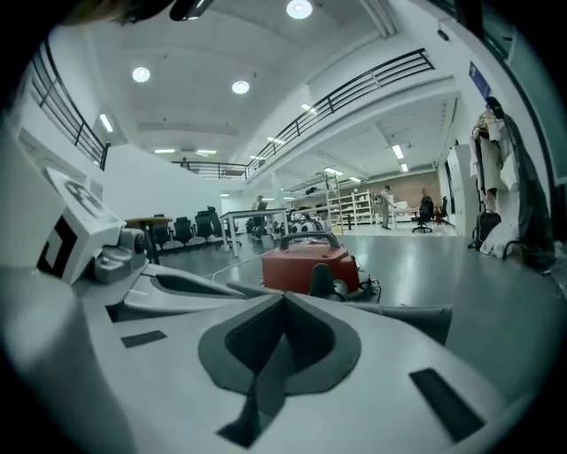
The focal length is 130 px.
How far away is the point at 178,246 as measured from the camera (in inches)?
151.37

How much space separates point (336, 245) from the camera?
0.28 metres

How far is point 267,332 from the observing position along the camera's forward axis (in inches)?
3.26

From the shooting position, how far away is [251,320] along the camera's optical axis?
6.7 cm

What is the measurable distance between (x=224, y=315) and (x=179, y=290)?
84mm

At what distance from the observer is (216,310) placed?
0.07 m

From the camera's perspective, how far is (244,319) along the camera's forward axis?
0.213 ft

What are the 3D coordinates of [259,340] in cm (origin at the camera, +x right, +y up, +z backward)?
(-1.6, -7.7, -7.5)

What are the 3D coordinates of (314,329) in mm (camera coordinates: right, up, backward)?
(18, -60, -67)

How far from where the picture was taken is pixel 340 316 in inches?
2.46

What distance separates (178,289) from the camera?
0.11 meters

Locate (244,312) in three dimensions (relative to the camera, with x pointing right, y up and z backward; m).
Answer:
(-0.023, -0.051, -0.071)

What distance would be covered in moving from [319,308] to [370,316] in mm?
31

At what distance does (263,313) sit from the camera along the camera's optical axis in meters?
0.08

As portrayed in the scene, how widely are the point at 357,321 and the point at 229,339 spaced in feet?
0.21

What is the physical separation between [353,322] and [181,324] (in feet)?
0.28
